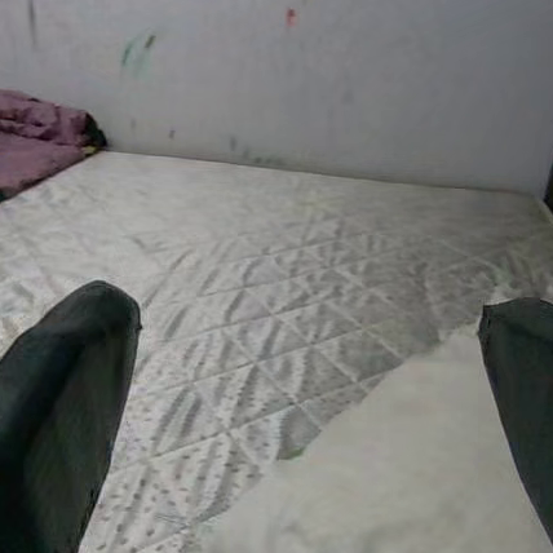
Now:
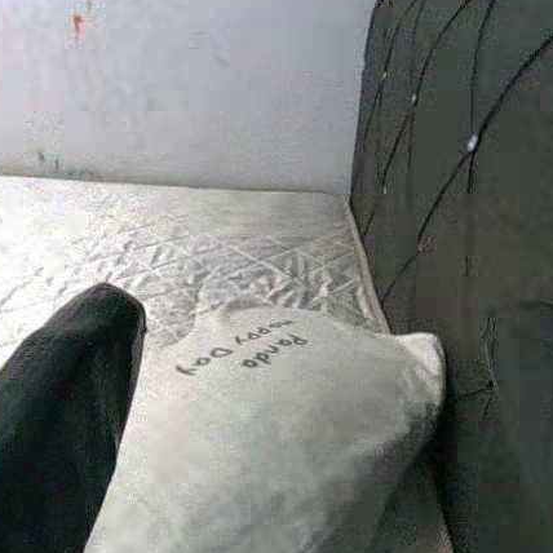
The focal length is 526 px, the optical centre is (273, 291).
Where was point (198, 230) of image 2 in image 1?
[400, 223]
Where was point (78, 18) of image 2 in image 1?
[291, 12]
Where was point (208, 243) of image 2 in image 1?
[416, 236]
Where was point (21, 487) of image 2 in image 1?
on the gripper
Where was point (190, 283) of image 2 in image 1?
[413, 273]
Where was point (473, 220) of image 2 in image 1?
out of view
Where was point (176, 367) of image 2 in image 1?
hidden
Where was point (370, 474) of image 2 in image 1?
out of view
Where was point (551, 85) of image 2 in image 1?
out of view
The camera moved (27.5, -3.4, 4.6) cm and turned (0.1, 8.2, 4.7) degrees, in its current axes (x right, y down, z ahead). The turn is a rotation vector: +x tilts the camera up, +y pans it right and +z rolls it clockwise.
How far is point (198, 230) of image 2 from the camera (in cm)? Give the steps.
Match in image 1: (400, 223)
Lens distortion: small
Without the rotation = (400, 223) rotated by (-0.1, -8.2, -4.7) degrees = (317, 219)
Shift in x = 317 - 198 = 119 px
Pixels from centre = 317 - 273 = 44 px
Depth = (focal length · move right - pixels from centre · move ahead) / shift = (526 · 27.5 - 44 · 4.6) / 119 = (14465 - 202.4) / 119 = 14262.6 / 119 = 119.9 cm
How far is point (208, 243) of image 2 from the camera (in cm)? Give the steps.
Match in image 1: (416, 236)
Lens distortion: small
Without the rotation = (416, 236) rotated by (-0.1, -8.2, -4.7) degrees = (333, 230)
Shift in x = 333 - 208 = 125 px
Pixels from centre = 333 - 273 = 60 px
Depth = (focal length · move right - pixels from centre · move ahead) / shift = (526 · 27.5 - 60 · 4.6) / 125 = (14465 - 276) / 125 = 14189 / 125 = 113.5 cm
